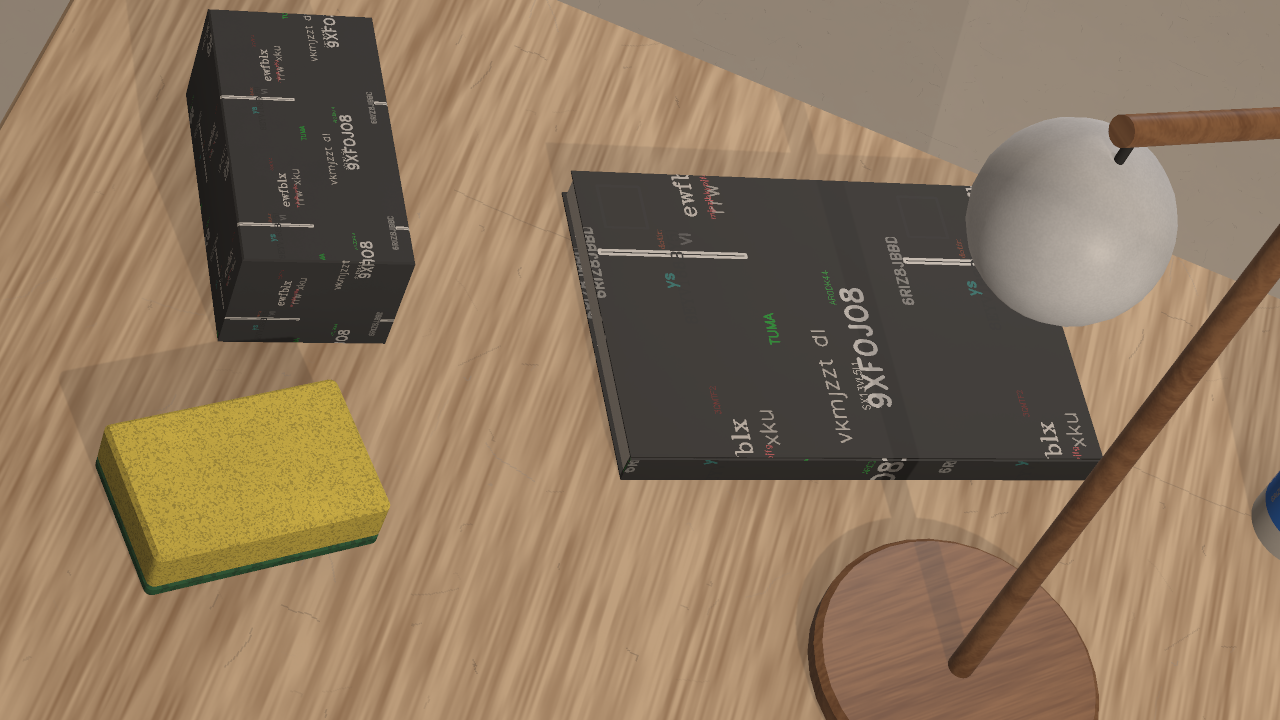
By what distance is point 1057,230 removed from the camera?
898 millimetres

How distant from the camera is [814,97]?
9.031 ft

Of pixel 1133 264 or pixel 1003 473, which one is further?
pixel 1003 473

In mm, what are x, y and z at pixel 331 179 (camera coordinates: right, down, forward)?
(-133, -78, 1262)

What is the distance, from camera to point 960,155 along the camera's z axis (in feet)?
9.070

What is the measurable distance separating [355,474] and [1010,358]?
0.337 m

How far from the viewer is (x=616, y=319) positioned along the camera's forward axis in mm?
1321

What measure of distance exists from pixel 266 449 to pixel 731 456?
21.3 cm

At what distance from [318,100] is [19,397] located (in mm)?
186

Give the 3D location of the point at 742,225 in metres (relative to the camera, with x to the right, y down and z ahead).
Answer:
(0.048, -0.063, 1.375)

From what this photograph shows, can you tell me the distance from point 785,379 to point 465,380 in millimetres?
147

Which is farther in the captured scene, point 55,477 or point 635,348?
point 635,348

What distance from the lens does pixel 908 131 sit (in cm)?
276.3

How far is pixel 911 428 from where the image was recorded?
1.334 m

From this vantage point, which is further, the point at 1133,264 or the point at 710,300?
the point at 710,300

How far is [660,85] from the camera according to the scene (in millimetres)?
1436

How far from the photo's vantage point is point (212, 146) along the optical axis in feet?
4.218
